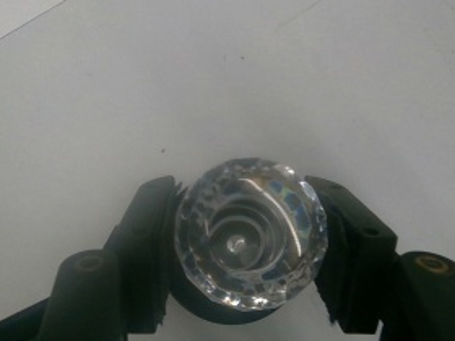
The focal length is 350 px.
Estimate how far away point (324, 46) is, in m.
0.169
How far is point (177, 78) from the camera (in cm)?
16.2
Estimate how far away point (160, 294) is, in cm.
8.1
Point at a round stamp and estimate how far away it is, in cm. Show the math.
Position in the image: (249, 236)
Endpoints: (174, 234), (327, 234)
Size in the image = 327 - 174 = 153 px
Real size ≈ 3.8 cm
Depth = focal length * real size / size in the image = 350 * 3.8 / 153 = 8.7 cm
